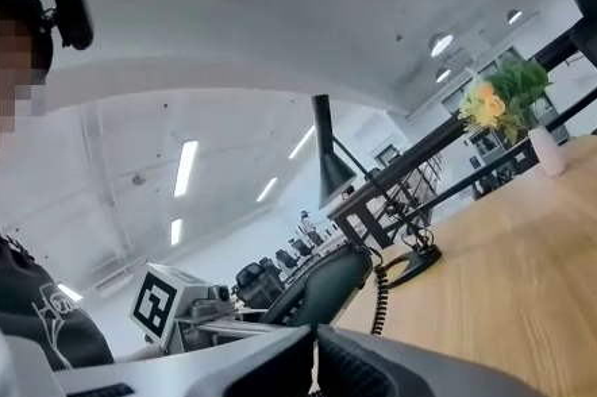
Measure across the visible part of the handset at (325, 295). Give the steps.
Physical size ≈ 5.2 cm
Endpoints: (302, 272), (341, 311)
Size in pixels = √((341 − 302)² + (311 − 272)²) = 55 px
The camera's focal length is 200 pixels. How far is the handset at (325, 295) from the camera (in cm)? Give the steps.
Distance from the camera = focal length × physical size ÷ size in pixels = 200 × 5.2 ÷ 55 = 18.9 cm
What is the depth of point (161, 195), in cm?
342.8
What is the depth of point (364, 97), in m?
2.990
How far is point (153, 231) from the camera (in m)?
4.007
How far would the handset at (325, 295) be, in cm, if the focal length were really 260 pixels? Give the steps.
Distance from the camera = focal length × physical size ÷ size in pixels = 260 × 5.2 ÷ 55 = 24.6 cm
